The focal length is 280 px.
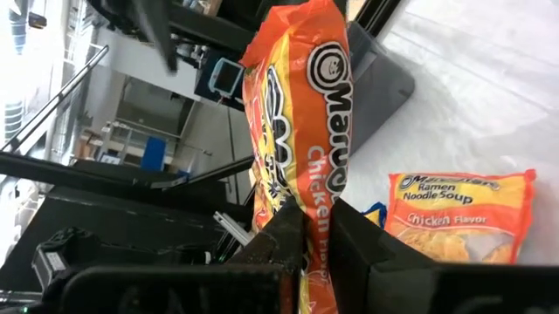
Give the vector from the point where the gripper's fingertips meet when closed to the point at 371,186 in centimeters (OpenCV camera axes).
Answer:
(12.0, 2.1, 29.2)

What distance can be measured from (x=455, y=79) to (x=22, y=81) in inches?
189.69

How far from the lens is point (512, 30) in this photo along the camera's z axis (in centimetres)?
29.1

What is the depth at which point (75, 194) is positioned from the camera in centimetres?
246.2

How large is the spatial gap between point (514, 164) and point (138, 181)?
607 millimetres

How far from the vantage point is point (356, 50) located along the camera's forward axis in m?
0.388

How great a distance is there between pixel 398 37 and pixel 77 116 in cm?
514.5

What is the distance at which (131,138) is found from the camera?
14.298 feet

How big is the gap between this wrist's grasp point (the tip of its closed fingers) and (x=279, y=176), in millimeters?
19

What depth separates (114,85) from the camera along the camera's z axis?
14.968ft

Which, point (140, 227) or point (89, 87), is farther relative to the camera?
point (89, 87)

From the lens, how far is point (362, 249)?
64mm

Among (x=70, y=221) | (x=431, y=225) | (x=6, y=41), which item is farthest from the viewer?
(x=6, y=41)

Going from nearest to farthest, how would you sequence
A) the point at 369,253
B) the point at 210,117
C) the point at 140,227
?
1. the point at 369,253
2. the point at 140,227
3. the point at 210,117

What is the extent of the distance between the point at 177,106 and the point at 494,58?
511.9cm

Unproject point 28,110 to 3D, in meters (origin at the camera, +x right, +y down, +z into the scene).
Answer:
(-3.404, -0.656, 3.761)

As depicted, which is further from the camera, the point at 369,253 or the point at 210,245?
the point at 210,245

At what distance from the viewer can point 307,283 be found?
0.094 metres

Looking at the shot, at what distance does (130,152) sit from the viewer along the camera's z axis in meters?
4.131

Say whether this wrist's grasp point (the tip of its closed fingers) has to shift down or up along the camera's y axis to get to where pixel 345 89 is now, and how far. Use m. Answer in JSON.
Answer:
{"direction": "up", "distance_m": 0.039}

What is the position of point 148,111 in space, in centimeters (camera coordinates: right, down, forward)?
(-224.9, -81.6, 479.4)

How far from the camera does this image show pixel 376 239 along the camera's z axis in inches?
2.70

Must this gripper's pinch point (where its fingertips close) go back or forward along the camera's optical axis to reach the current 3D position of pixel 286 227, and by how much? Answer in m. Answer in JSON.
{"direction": "back", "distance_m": 0.033}

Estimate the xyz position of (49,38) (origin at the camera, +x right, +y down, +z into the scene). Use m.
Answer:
(-3.090, -1.607, 3.724)

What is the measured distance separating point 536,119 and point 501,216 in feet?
0.323

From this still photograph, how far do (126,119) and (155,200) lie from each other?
4.746 metres

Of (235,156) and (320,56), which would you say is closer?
(320,56)
